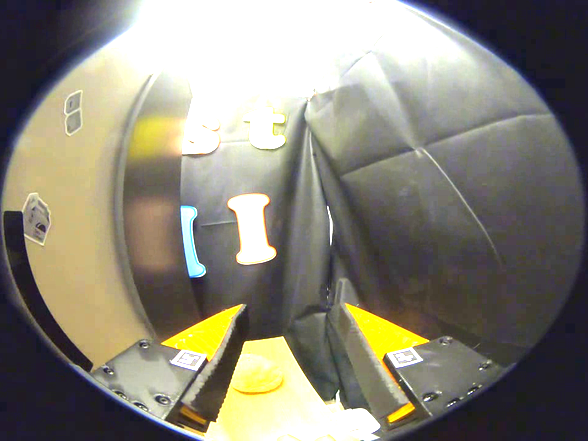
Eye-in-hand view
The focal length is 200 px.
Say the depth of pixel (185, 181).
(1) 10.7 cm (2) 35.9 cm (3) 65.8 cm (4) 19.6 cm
(3) 65.8 cm
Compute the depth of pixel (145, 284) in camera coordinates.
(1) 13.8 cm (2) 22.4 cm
(2) 22.4 cm
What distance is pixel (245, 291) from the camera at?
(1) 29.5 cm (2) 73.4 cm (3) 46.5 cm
(2) 73.4 cm
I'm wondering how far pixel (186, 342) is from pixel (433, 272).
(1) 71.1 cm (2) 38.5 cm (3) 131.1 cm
(2) 38.5 cm
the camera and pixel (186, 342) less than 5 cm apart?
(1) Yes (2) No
(2) No
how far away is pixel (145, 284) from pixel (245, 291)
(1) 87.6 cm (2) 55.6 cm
(2) 55.6 cm
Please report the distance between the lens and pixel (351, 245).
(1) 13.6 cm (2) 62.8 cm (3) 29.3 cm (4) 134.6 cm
(2) 62.8 cm
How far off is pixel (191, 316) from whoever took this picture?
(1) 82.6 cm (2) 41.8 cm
(2) 41.8 cm
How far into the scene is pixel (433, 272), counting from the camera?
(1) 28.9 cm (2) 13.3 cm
(1) 28.9 cm
